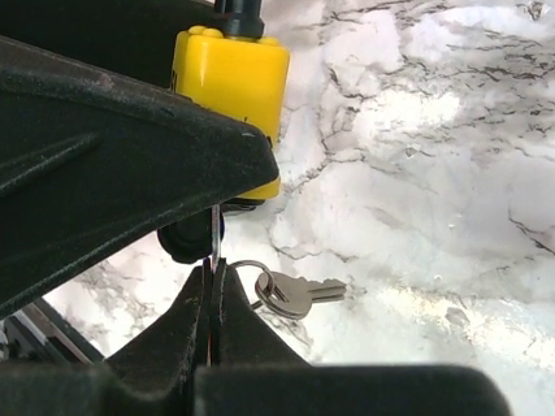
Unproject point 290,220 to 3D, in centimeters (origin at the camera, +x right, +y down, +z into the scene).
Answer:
(0.6, 0.7, 27.7)

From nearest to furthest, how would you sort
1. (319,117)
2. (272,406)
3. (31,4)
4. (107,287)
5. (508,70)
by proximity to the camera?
(272,406) → (31,4) → (508,70) → (319,117) → (107,287)

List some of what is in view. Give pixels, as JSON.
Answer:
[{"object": "key", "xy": [216, 234]}]

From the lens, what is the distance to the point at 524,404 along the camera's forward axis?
0.653ft

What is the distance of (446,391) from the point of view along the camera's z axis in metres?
0.03

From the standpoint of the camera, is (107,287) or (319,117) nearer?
(319,117)

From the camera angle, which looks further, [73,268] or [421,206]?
[421,206]

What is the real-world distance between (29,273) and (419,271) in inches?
6.67

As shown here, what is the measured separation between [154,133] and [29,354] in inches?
18.86

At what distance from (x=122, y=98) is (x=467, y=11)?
0.573ft

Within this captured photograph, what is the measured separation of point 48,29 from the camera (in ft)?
0.44

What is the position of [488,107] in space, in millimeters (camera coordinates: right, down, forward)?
(83, -40, 209)

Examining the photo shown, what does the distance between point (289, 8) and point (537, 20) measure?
0.416ft

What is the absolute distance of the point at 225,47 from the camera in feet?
0.34

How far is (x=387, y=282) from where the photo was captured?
23.8cm

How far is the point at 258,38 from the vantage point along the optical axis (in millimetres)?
110

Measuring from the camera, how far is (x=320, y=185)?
0.865ft

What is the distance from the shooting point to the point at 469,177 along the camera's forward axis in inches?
8.40
